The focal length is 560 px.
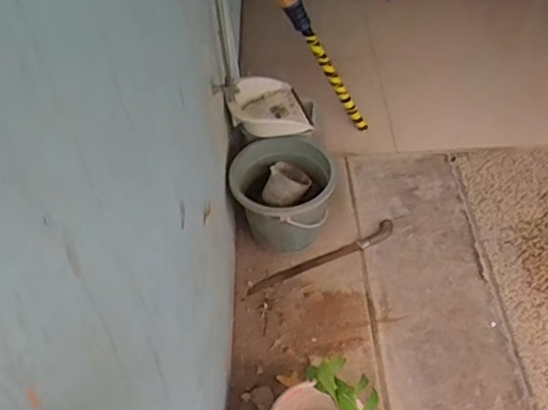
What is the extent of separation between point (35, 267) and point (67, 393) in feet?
0.390

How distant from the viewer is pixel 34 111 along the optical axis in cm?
42.1

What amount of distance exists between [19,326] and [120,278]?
24.9 cm

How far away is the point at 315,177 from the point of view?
1.718 m

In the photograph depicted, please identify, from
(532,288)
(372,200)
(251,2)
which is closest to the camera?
(532,288)

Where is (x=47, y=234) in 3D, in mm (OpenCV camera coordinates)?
(-179, 23, 438)

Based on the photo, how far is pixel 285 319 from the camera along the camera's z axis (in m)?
1.660

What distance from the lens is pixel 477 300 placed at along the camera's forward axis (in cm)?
165.7

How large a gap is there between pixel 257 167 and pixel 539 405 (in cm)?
103.2

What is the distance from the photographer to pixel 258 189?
1.763m

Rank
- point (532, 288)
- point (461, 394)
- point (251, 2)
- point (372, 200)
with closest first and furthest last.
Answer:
point (461, 394)
point (532, 288)
point (372, 200)
point (251, 2)

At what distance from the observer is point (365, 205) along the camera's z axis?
74.28 inches

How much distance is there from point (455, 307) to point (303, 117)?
746 millimetres

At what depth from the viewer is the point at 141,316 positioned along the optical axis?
2.319 feet

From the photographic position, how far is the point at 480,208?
1.892 metres

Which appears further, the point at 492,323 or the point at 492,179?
the point at 492,179

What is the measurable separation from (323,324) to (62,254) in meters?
1.260

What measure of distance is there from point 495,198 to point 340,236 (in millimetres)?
570

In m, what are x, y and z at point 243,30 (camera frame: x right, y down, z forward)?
(-0.140, -0.804, 2.562)

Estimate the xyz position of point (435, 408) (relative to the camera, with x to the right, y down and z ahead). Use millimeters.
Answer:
(431, 546, 1486)

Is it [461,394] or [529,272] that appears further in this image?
[529,272]

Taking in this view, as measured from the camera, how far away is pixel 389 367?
1.543 m

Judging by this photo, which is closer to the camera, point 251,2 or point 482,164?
point 482,164
